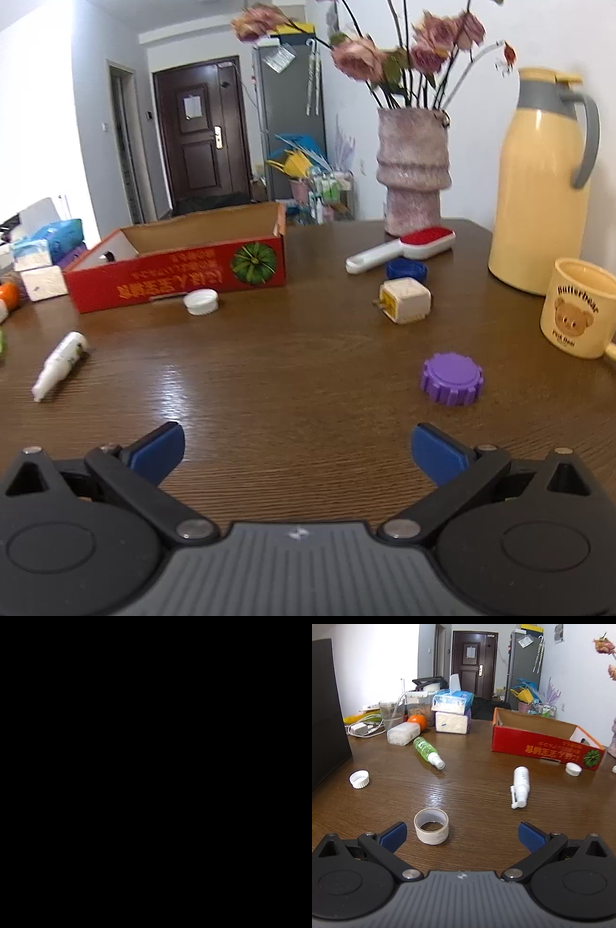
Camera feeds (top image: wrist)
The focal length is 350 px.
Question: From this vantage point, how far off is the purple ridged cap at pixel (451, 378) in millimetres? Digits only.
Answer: 260

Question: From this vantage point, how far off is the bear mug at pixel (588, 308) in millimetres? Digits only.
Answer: 266

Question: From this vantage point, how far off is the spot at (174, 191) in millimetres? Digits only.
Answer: 4453

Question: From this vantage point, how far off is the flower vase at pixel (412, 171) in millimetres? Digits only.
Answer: 543

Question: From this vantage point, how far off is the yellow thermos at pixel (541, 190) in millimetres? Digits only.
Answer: 353

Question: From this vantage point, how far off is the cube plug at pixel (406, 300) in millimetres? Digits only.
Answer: 354

